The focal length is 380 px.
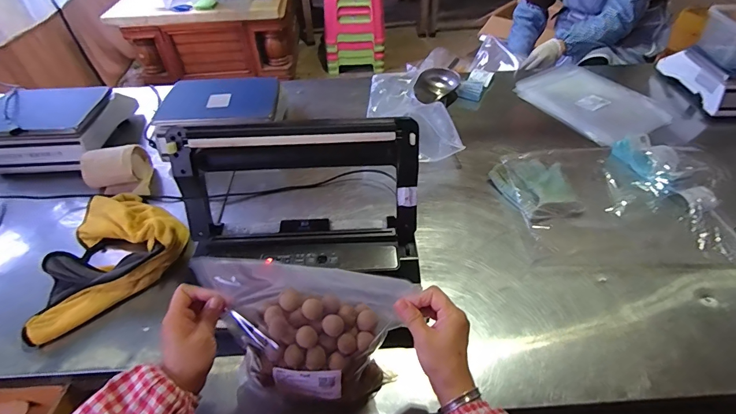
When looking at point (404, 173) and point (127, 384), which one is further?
point (404, 173)

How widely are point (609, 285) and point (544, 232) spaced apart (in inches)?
5.33

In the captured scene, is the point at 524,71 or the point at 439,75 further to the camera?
the point at 524,71

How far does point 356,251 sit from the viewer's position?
24.43 inches

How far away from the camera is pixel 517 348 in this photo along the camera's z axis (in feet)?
1.942

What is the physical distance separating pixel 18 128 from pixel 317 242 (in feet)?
2.422

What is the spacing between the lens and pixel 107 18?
77.61 inches

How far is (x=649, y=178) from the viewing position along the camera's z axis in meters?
0.803

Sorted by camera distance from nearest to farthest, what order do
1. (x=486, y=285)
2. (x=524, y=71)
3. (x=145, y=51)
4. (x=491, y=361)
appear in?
(x=491, y=361), (x=486, y=285), (x=524, y=71), (x=145, y=51)

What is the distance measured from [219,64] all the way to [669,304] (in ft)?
7.363

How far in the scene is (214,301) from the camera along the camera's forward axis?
438mm

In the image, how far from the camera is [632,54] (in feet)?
4.325

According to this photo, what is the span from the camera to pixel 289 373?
1.449 ft

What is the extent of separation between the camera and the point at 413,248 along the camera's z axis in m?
0.663

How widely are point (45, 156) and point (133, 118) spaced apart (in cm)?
23.2

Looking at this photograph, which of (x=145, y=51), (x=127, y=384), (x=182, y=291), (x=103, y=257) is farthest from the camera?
(x=145, y=51)

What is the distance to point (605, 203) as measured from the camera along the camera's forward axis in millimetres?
780

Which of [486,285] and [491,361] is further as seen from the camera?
[486,285]

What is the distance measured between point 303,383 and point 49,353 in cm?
45.7

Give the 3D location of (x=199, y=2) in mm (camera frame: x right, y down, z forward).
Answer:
(-879, -1066, 1991)

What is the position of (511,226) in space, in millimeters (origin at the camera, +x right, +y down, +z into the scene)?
(284, 39, 758)

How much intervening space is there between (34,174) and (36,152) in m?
0.052

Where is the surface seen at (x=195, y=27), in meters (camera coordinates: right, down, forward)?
(-0.901, -0.937, 1.999)
